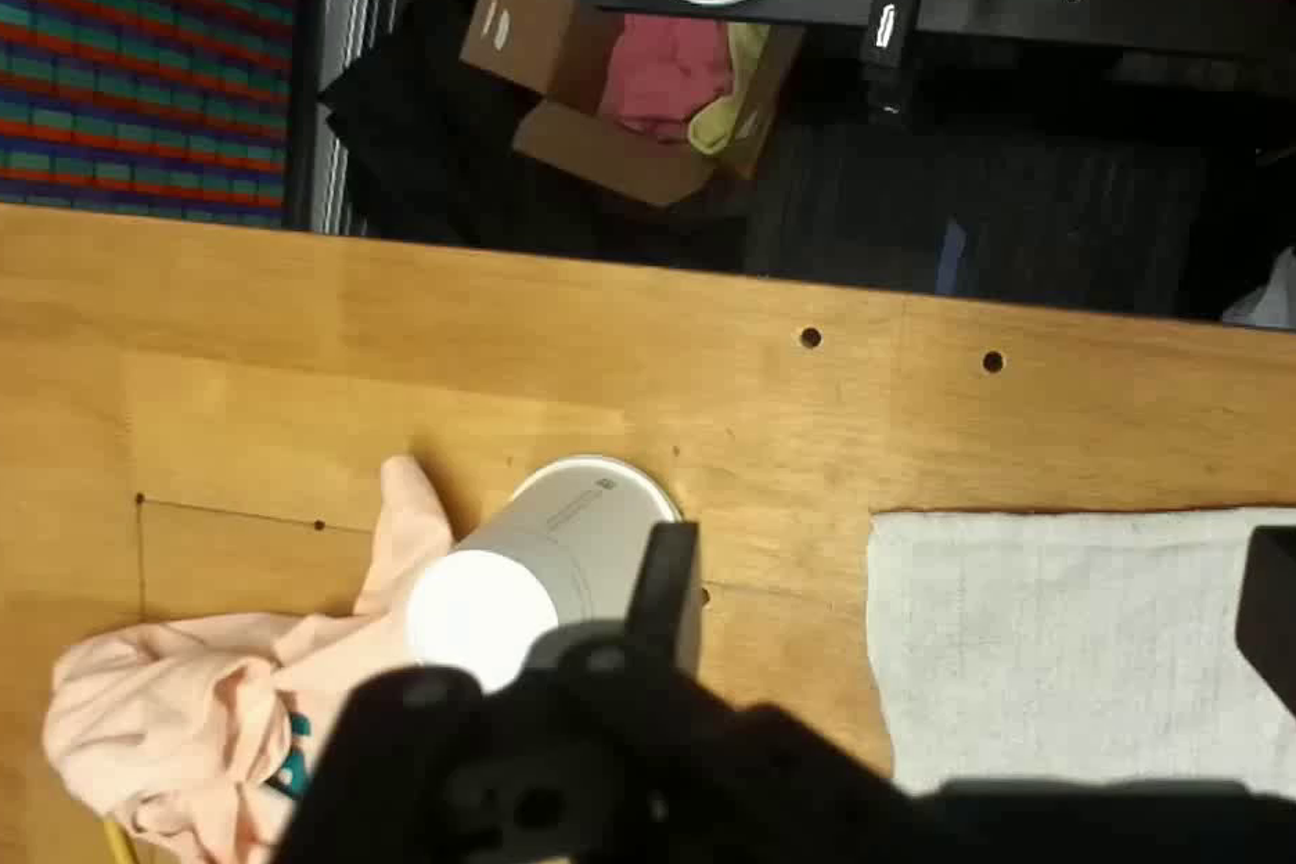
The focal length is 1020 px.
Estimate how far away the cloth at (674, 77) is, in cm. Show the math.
True span ~ 15.0 cm
Opposite edges: (608, 63), (730, 89)
Span in the image = sqrt((730 - 608)**2 + (89 - 63)**2) = 125 px
Depth = focal length * true span / span in the image = 1020 * 15.0 / 125 = 122.4 cm
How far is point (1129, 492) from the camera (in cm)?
44.2
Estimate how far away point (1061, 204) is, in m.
1.24
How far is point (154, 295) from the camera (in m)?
0.52
